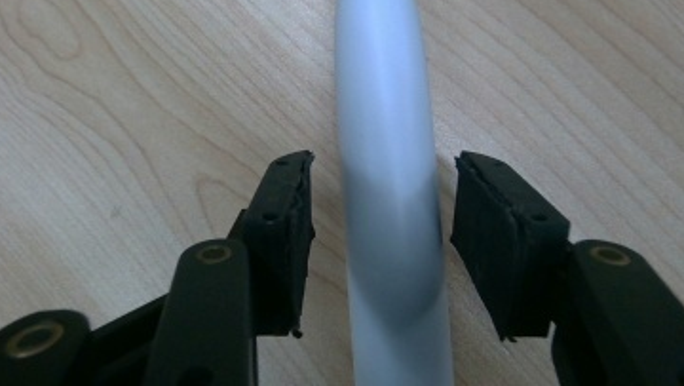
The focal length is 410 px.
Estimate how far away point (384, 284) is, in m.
0.088
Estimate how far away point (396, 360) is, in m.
0.089
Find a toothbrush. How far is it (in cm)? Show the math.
Position in the image: (396, 274)
Edges: (342, 161), (433, 155)
Size in pixels = sqrt((433 - 342)**2 + (161 - 155)**2) = 91 px
True size ~ 2.0 cm
Distance = focal length * true size / size in pixels = 410 * 2.0 / 91 = 9.0 cm
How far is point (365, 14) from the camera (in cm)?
10.8
